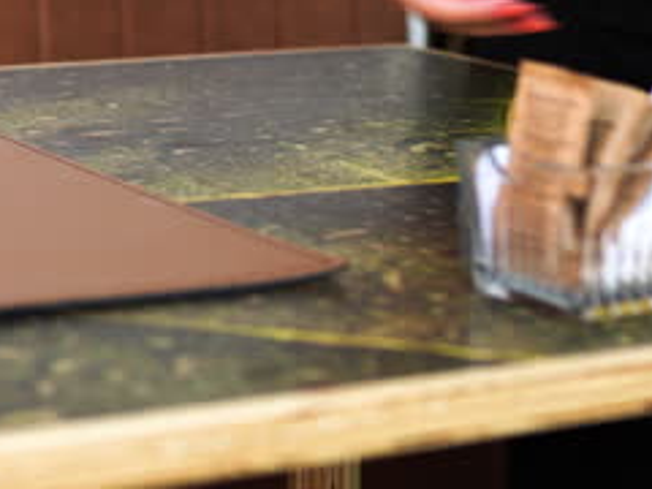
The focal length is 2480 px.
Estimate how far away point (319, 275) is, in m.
0.965
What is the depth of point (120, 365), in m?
0.876
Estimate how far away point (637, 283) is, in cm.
93.3
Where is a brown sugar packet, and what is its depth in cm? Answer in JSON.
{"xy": [547, 175], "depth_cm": 91.6}
